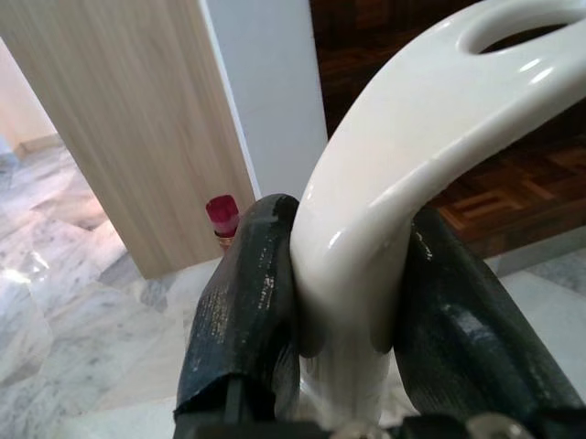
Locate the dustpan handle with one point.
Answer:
[367, 210]

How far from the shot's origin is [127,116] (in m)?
0.999

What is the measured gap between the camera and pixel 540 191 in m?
0.980

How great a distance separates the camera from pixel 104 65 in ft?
3.041

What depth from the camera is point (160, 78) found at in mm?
967

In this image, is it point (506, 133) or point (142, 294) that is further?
point (142, 294)

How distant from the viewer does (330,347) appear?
0.071 m

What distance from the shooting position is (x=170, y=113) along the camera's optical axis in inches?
40.11

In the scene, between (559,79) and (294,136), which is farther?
(294,136)

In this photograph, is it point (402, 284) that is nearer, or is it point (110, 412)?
point (402, 284)

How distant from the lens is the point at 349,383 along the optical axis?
0.080 meters

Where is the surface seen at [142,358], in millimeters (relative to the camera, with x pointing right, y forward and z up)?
(-424, 1027, -406)

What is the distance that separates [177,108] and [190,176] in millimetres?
210

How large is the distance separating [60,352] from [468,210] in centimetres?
124.4

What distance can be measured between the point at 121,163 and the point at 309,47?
0.716m

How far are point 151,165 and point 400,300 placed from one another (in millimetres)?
1121

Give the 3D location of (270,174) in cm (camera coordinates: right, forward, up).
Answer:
(-4.5, 70.1, 7.5)

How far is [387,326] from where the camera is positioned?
69 millimetres
